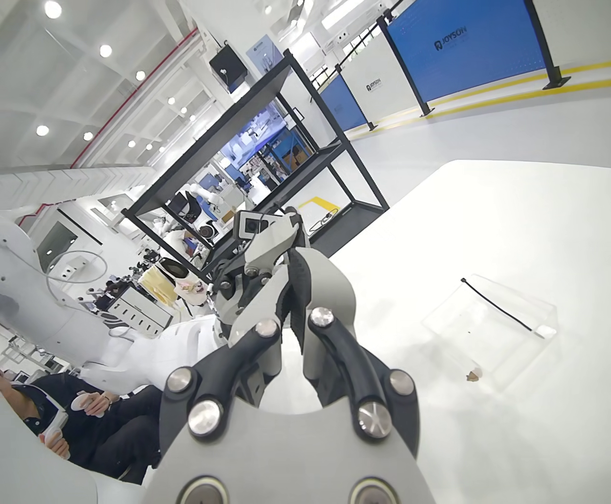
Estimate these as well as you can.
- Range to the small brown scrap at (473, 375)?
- 24 cm
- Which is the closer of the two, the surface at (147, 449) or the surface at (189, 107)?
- The surface at (147, 449)
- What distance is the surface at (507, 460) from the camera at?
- 17 cm
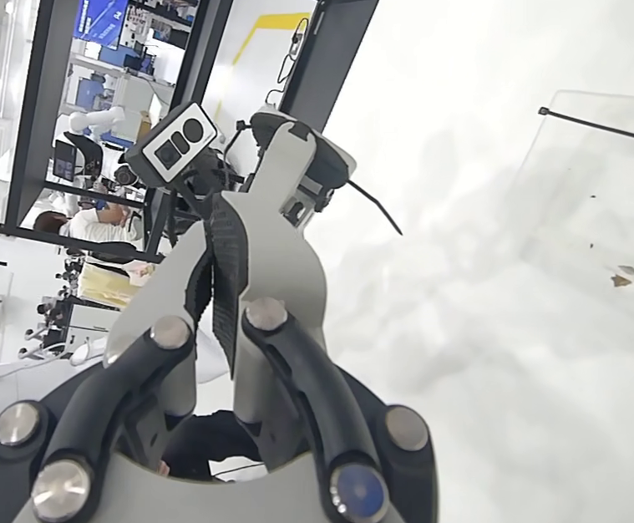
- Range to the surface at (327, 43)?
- 100 cm
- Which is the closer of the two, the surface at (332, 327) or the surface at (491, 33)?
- The surface at (491, 33)
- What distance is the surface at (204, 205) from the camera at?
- 31 cm
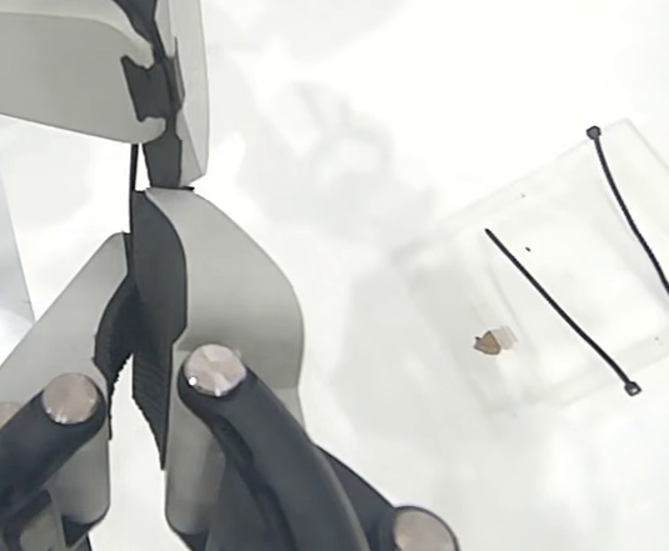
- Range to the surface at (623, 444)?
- 32 cm
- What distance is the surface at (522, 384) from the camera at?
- 33 cm
